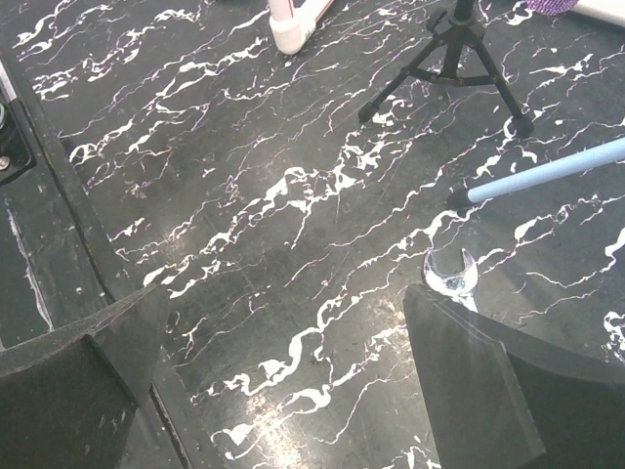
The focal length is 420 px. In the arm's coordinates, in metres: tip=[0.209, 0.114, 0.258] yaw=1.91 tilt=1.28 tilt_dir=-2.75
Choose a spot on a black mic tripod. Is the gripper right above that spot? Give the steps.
Black mic tripod: at (458, 31)
Spot straight below the gripper: (334, 367)
Error right in the image ≈ 0.130 m
Error up in the image ≈ 0.268 m
Image right, in the arm's axes = (cos(yaw), sin(yaw)) = (cos(1.91), sin(1.91)) = (-0.333, 0.943)
Image up, in the arm's axes = (-sin(yaw), cos(yaw)) = (-0.943, -0.333)
Move = error right · image right + error up · image up = 0.130 · (-0.333, 0.943) + 0.268 · (-0.943, -0.333) = (-0.296, 0.033) m
New position = tip + move = (0.209, 0.114) + (-0.296, 0.033) = (-0.087, 0.147) m
Distance to move = √((-0.296)² + 0.033²) = 0.298 m
Lined up (within 0.02 m)? 0.298 ≥ 0.02, so no
